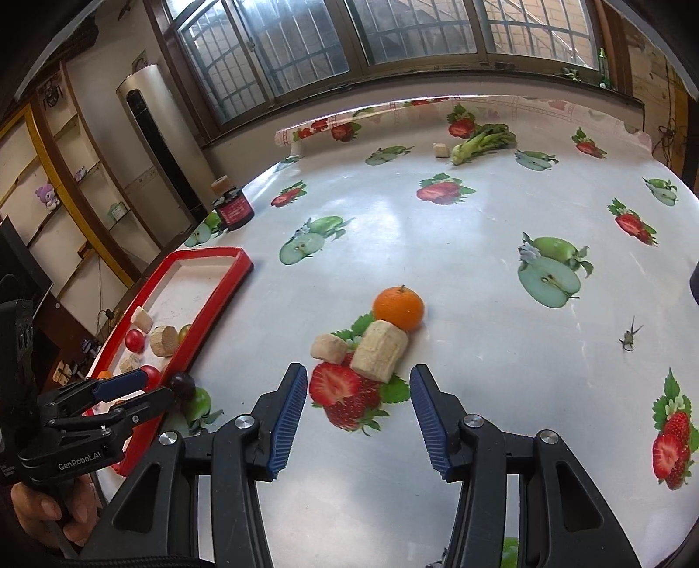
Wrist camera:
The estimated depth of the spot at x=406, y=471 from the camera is 13.2 centimeters.
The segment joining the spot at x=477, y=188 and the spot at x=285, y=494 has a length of 36.8 centimeters.
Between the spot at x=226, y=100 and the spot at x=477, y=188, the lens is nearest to the spot at x=477, y=188.
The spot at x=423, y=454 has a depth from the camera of 13.6 centimeters.
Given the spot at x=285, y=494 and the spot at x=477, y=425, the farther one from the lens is the spot at x=285, y=494.
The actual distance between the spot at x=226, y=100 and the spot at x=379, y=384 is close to 232.3 centimeters.
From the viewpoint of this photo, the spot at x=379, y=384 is 17.5 centimeters away.
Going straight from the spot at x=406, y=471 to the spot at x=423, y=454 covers 1.5 centimeters.
